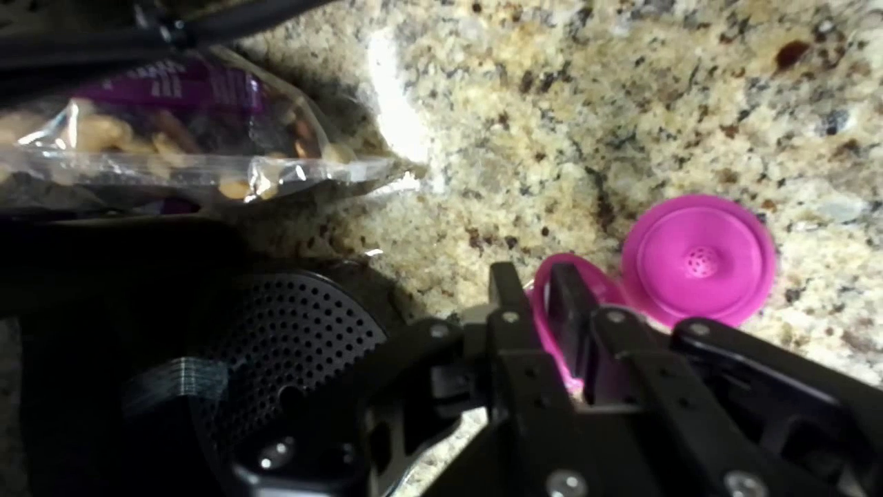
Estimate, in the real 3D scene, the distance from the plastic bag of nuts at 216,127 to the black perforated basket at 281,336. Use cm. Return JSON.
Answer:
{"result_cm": 9.3}
